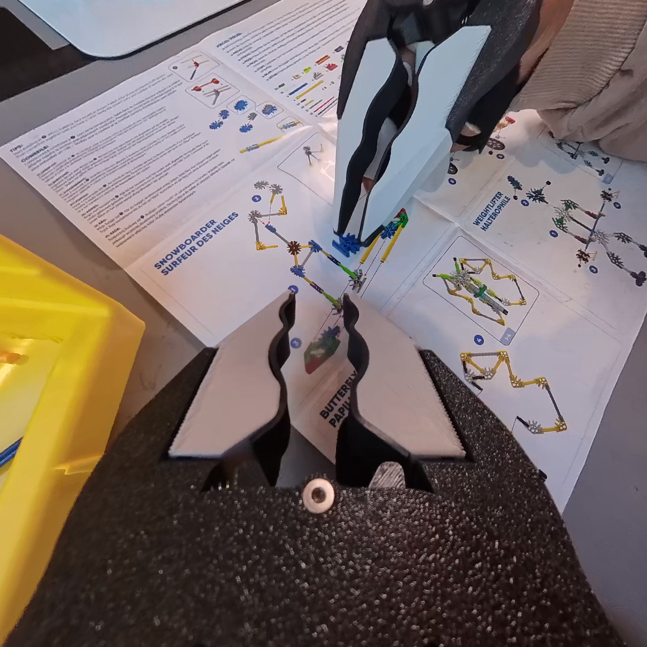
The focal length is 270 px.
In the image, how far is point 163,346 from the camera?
0.16 metres

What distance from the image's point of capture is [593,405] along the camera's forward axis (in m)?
0.17

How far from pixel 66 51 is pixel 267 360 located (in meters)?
0.35

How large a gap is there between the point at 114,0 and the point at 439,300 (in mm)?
401

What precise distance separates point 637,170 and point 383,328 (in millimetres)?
327

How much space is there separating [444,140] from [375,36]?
0.256ft

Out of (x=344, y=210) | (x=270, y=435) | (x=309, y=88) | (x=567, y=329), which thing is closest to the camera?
(x=270, y=435)

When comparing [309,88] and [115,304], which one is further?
[309,88]

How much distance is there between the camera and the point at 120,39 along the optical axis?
0.783 ft

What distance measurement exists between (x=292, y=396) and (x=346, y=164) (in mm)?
139

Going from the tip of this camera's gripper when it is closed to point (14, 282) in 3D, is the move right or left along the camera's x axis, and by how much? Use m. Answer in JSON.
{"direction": "left", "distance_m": 0.112}

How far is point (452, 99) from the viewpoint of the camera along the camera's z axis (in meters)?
0.12

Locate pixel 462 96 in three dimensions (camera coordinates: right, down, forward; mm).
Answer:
(63, -103, 123)

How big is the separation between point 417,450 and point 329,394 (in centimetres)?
10.0

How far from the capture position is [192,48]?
248 mm

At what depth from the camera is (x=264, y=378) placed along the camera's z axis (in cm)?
8.3

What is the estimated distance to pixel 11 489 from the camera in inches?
3.65

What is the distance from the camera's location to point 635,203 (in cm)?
23.2

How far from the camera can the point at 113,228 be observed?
0.18m

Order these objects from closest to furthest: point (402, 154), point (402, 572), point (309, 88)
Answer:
point (402, 572) → point (402, 154) → point (309, 88)

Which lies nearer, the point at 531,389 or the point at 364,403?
the point at 364,403

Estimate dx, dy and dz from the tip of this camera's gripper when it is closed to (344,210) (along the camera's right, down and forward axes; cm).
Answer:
(1.3, -5.5, 1.5)

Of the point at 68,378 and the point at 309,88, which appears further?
the point at 309,88

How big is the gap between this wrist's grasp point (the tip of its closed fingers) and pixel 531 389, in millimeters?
144

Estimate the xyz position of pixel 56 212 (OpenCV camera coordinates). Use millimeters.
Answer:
(-180, -75, 184)

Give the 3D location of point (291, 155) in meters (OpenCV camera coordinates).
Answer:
(-0.026, -0.135, 0.218)

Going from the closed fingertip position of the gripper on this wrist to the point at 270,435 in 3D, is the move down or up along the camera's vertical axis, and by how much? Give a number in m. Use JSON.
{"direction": "down", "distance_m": 0.043}
